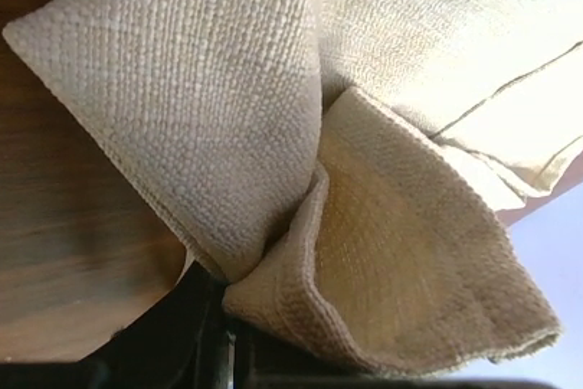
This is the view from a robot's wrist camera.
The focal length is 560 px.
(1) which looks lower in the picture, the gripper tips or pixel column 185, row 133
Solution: the gripper tips
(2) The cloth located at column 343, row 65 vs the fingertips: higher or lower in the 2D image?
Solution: higher
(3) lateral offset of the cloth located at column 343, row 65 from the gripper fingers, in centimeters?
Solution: 2.1 centimetres right
